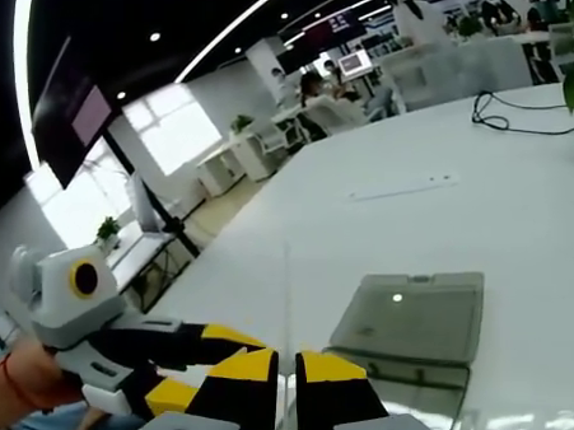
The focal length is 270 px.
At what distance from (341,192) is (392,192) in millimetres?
157

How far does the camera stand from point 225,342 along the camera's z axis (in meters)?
0.16

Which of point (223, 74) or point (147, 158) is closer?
point (147, 158)

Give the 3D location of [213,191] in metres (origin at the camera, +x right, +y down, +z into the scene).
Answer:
(-1.417, -0.462, 5.034)

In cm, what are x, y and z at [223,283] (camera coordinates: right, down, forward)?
(-15.0, 15.8, 60.4)

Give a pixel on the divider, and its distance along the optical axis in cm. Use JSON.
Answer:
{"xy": [287, 294], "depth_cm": 45.4}

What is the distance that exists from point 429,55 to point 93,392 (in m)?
1.26

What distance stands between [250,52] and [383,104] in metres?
4.91

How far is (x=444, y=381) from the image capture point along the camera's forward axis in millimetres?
191

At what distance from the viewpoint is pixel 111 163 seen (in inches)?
163.55

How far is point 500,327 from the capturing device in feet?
0.66

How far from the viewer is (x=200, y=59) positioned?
15.669 ft

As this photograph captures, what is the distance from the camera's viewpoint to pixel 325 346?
0.32 metres

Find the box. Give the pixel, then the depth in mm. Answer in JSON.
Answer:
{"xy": [414, 365], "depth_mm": 203}

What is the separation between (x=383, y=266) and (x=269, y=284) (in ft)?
0.74

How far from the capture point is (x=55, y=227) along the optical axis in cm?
336.7

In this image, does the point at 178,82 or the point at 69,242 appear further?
the point at 178,82

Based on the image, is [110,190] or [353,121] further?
[110,190]

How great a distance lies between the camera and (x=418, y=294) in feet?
0.93
